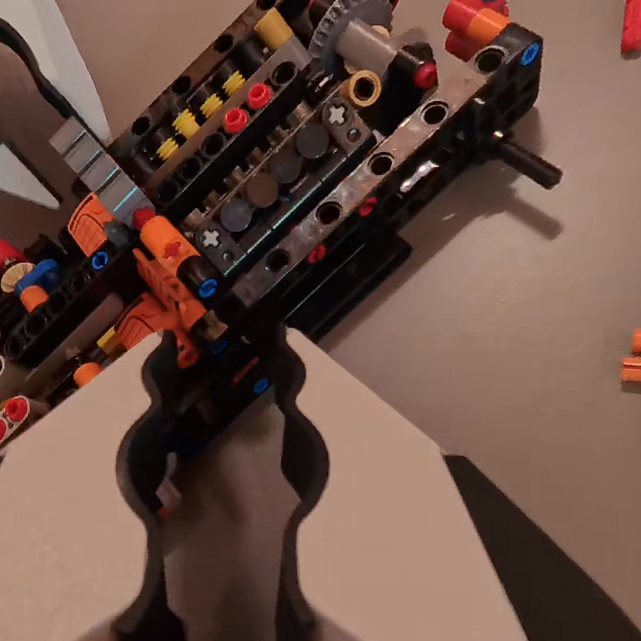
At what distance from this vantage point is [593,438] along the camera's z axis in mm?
136

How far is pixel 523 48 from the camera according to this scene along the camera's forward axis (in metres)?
0.149

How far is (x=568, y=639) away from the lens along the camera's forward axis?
6.9 centimetres

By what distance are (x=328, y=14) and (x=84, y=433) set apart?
12.0cm

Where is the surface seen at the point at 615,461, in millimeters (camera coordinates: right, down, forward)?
(58, 31, 133)

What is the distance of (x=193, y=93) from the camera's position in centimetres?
16.5

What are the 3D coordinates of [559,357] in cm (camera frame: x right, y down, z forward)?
(5.1, 1.0, 14.5)

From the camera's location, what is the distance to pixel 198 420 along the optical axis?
0.153 m

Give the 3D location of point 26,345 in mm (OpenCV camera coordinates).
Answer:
(-79, 7, 150)

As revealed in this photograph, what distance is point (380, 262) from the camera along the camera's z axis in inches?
6.34

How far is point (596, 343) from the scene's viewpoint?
0.474 feet

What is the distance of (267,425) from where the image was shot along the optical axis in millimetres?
158

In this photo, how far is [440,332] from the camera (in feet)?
0.509
